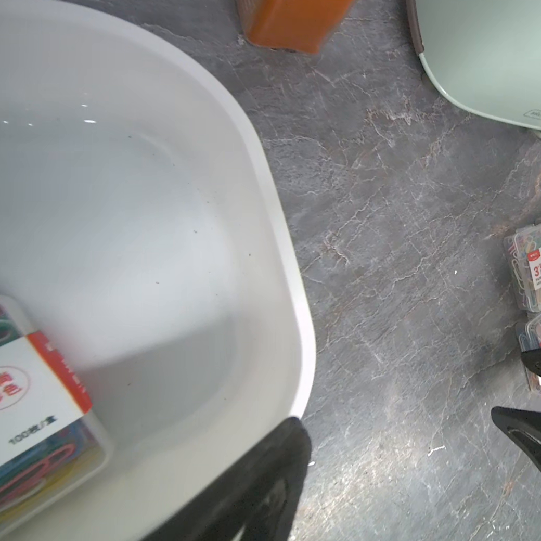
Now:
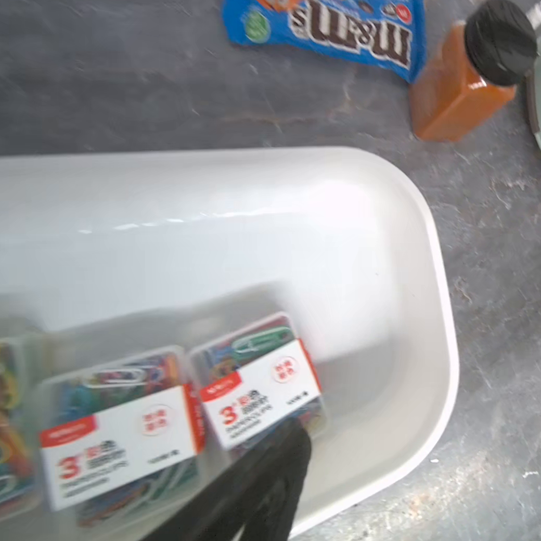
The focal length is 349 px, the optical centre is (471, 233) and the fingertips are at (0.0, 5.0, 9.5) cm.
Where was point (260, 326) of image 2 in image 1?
out of view
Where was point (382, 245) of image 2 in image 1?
[200, 190]
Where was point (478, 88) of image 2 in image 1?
out of view
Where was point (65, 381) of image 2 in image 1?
out of view
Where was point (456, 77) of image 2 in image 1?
out of view
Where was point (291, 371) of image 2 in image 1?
[13, 389]
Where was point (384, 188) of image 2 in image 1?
[172, 91]
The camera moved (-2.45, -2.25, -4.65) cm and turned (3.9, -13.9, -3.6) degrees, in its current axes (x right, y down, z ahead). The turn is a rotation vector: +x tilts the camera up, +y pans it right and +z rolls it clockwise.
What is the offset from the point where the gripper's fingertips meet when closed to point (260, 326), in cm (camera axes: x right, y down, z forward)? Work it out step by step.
Same point in image 1: out of view, so can't triangulate
Estimated depth ≈ 19.5 cm
Right of the camera ≈ -11.8 cm
Down from the camera ≈ 4.8 cm
From the fingertips = (right, down, depth) - fingertips = (-11.8, 4.8, 19.5) - (0.0, 5.0, 9.5) = (-11.8, -0.2, 10.0) cm
Between the fingers? no
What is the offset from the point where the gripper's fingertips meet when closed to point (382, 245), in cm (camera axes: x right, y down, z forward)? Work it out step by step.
Same point in image 1: (200, 190)
Lens distortion: small
Without the rotation = (200, 190) rotated by (-3.9, 13.9, 3.6) degrees = (319, 206)
Shift in x = 319 - 382 = -63 px
Pixels from centre = 319 - 471 = -152 px
Depth = (focal length × move right - pixels from centre × move ahead) / shift = (349 × (-2.45) - (-152) × (-4.65)) / (-63) = (-855.05 - 706.8) / (-63) = -1561.85 / (-63) = 24.8 cm
Right of the camera = (x - centre x) × depth / focal length = (382 - 471) × 24.8 / 349 = -6.3 cm
Down from the camera = (y - centre y) × depth / focal length = (245 - 233) × 24.8 / 349 = 0.9 cm
From the fingertips = (right, down, depth) - fingertips = (-6.3, 0.9, 24.8) - (0.0, 5.0, 9.5) = (-6.3, -4.1, 15.3) cm
Between the fingers? no
